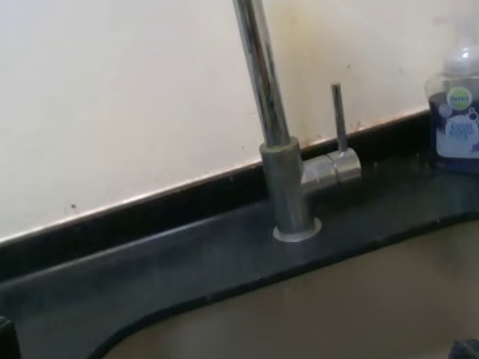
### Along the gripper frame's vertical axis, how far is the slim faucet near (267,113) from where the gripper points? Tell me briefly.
It's 44 mm down in the gripper's frame.

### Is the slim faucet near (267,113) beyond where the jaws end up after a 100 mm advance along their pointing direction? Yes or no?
Yes.

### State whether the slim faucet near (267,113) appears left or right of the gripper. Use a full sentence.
To line up with the slim faucet near (267,113), the gripper must shift right.

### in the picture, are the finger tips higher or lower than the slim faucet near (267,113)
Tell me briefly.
The finger tips are lower in the picture.

